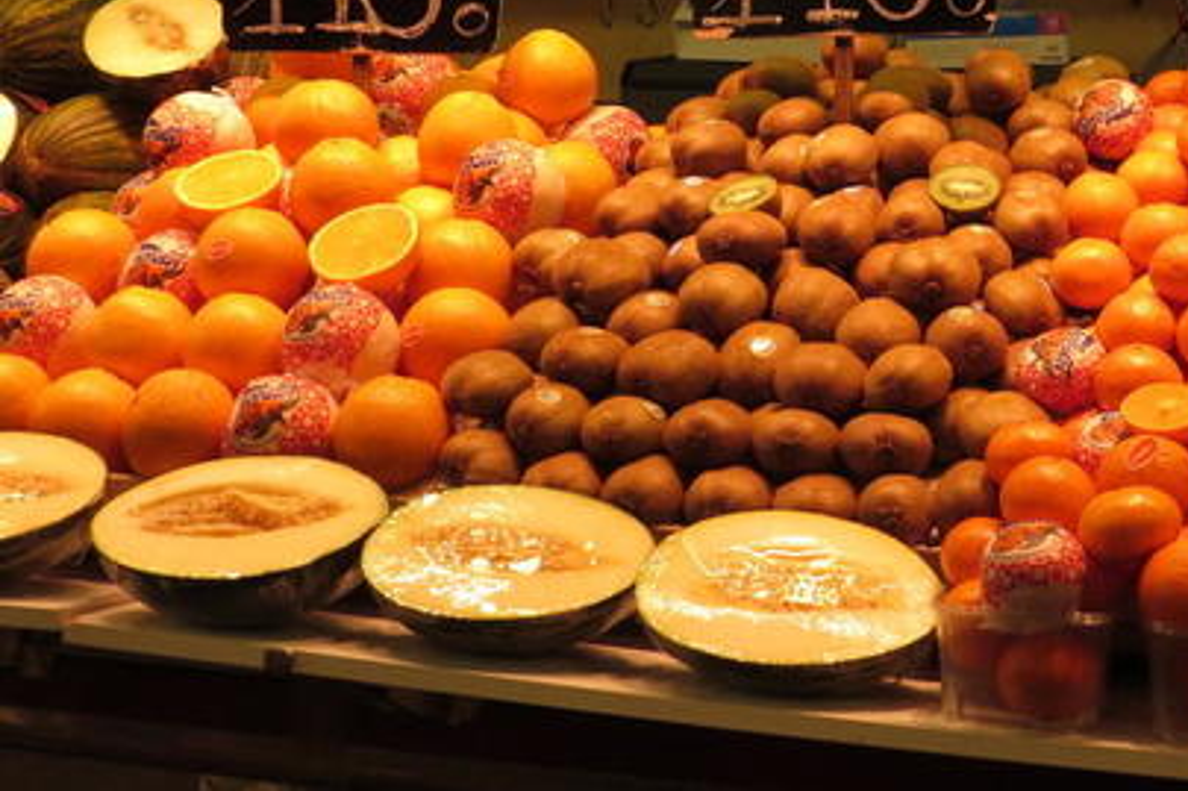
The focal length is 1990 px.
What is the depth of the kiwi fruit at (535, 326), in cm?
220.3
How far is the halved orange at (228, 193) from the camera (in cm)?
248.3
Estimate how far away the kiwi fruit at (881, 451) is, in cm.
197.9
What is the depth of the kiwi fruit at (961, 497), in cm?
192.6
